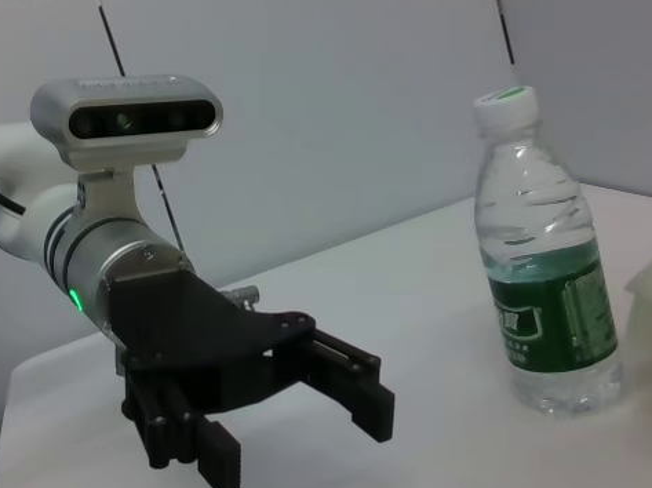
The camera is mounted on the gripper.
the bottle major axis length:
17.9 centimeters
